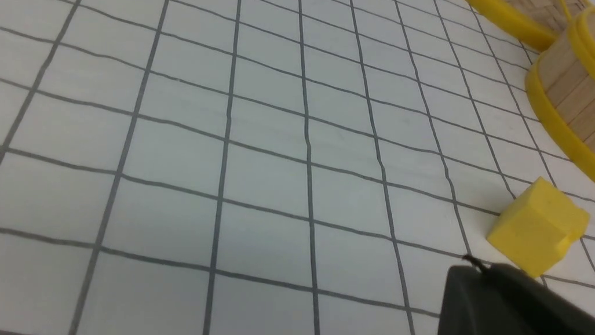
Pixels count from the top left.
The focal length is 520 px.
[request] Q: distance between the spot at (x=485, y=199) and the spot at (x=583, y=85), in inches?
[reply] 5.7 inches
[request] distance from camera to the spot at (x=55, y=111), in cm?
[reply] 23.5 centimetres
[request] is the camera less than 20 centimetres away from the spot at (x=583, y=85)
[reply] No
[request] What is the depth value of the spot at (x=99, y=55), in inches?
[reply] 10.7 inches
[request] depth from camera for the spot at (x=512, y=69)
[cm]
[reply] 47.2 centimetres
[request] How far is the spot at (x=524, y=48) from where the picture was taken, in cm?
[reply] 51.8 centimetres
